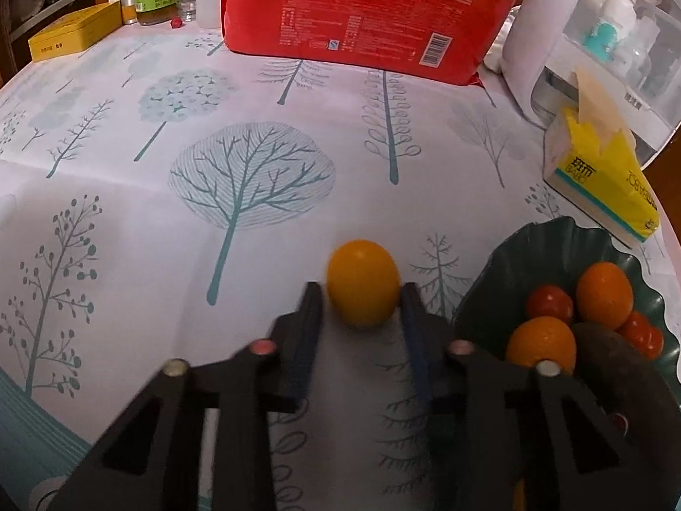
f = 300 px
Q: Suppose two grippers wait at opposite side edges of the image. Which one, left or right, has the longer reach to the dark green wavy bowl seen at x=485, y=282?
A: Left.
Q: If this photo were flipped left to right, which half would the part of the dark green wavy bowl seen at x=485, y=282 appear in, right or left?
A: Left.
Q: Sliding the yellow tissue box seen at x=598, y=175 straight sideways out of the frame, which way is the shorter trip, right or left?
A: Right.
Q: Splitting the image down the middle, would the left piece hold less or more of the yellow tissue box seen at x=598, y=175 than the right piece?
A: Less.
